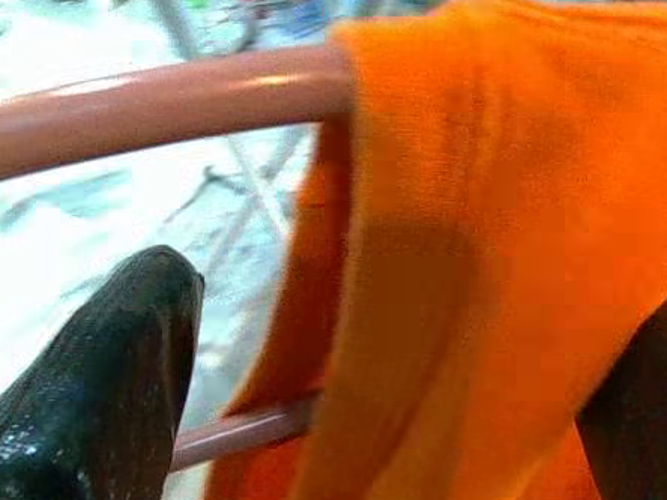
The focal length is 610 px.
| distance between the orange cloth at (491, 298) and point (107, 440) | 5 cm |
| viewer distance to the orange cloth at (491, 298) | 7 cm |
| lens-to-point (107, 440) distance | 6 cm |
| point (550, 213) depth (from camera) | 7 cm |
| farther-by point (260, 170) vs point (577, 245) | 66 cm |
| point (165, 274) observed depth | 9 cm |
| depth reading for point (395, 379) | 8 cm |
